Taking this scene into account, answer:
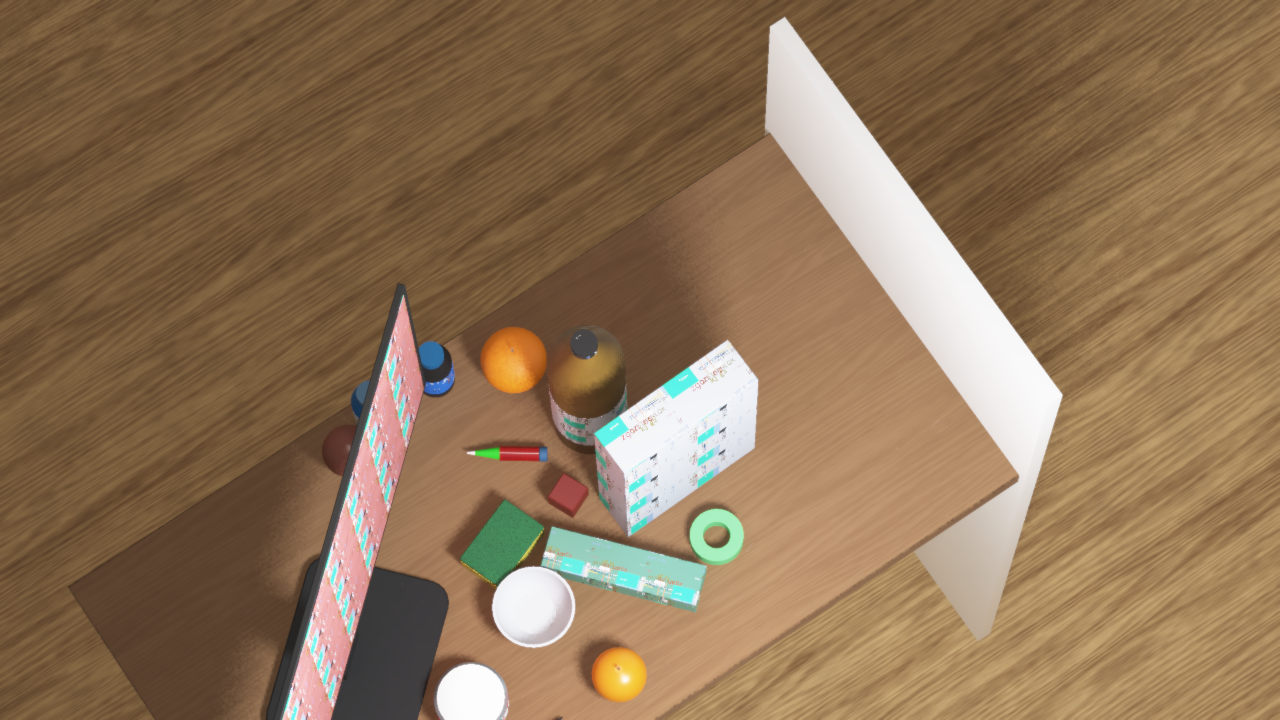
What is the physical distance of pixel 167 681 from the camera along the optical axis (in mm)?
4980

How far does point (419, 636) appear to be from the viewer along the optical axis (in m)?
4.982

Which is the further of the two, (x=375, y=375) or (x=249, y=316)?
(x=249, y=316)

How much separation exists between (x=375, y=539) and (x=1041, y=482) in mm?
1361

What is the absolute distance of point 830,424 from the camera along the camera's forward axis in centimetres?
505.8

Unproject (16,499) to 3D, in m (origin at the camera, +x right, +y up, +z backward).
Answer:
(-0.854, -0.191, -5.921)

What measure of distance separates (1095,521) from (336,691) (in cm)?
144.2

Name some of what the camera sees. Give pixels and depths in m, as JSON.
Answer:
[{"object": "bottle", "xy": [437, 369], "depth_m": 4.990}, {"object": "box", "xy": [624, 569], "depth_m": 4.973}]

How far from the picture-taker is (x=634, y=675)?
4.922m

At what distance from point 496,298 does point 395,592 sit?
41.81 inches

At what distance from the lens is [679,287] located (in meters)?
5.107

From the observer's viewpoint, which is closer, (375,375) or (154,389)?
(375,375)

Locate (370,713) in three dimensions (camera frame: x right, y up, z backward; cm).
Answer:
(-30.9, -40.5, -495.7)

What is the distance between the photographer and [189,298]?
5999mm

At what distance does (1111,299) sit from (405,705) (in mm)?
1459

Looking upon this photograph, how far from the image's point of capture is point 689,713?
5827 mm

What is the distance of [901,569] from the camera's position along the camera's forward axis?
5.880 metres

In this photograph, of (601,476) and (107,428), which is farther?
(107,428)
